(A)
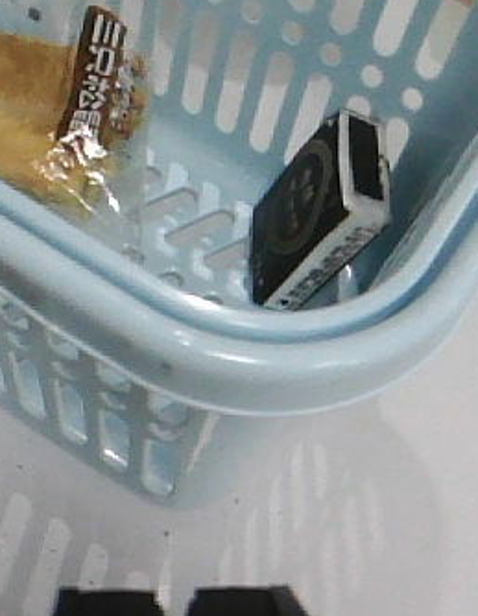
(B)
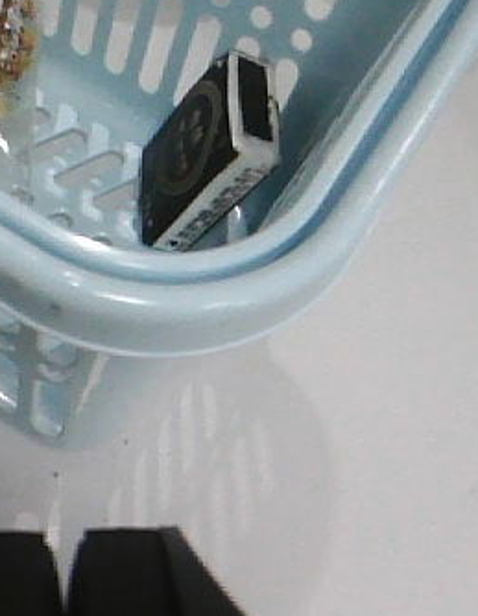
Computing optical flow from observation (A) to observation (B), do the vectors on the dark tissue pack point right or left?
Left
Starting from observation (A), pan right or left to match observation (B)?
Right
